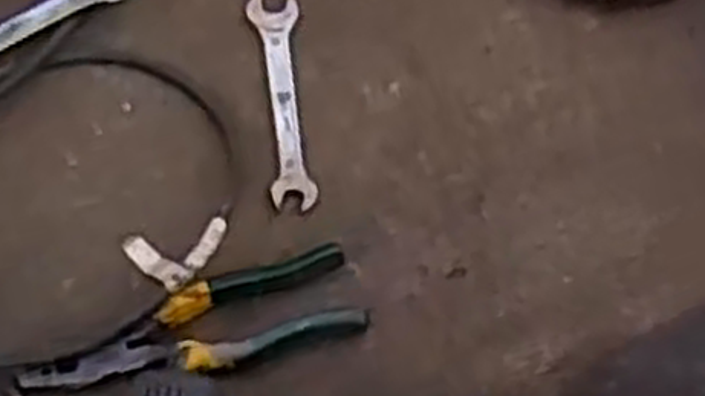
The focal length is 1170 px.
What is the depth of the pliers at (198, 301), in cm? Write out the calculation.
Edge pixels: (43, 391), (331, 243)
Physical size across the line of sight: about 18.5 cm
Size in the image = sqrt((331 - 43)^2 + (391 - 243)^2) = 324 px
Distance from the camera = focal length * physical size / size in the image = 1170 * 18.5 / 324 = 66.8 cm
